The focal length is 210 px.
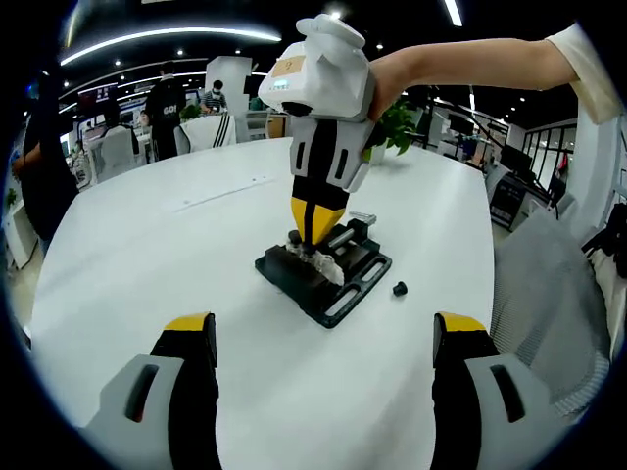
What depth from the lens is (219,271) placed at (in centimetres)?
24.9

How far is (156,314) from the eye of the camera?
6.69 inches

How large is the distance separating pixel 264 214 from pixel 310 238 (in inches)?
7.89

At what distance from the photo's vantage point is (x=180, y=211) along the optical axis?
0.367m

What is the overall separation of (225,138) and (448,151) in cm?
495.1

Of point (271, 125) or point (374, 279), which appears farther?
point (271, 125)

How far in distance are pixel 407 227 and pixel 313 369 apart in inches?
12.89

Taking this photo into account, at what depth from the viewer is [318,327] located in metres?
0.199

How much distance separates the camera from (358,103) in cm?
12.6

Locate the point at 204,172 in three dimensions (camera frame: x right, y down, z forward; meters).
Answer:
(-0.380, -0.176, 0.583)

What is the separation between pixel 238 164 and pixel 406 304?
2.160 ft

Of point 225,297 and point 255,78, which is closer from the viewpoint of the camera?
point 225,297

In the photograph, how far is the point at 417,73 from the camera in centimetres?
14.5

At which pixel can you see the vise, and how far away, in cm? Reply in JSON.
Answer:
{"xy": [325, 275], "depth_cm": 21.1}

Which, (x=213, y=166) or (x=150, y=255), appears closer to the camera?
(x=150, y=255)

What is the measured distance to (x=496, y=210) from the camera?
2.058 metres

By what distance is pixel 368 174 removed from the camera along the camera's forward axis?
2.222ft

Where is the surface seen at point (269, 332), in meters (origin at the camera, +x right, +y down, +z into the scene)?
(-0.052, 0.108, 0.187)
